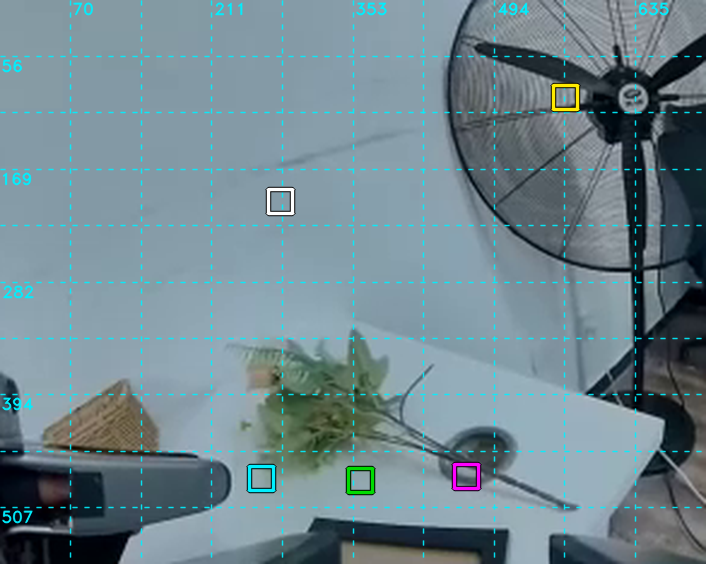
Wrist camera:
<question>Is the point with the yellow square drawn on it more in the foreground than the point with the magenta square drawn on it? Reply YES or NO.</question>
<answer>NO</answer>
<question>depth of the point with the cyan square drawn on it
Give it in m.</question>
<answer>around 0.34 meters</answer>
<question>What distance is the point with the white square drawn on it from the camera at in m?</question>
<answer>around 0.65 meters</answer>
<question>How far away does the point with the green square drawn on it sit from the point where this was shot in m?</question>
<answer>around 0.29 meters</answer>
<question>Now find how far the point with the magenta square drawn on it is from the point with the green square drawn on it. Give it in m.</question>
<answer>around 0.09 meters</answer>
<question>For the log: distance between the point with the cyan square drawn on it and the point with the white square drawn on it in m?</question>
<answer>around 0.46 meters</answer>
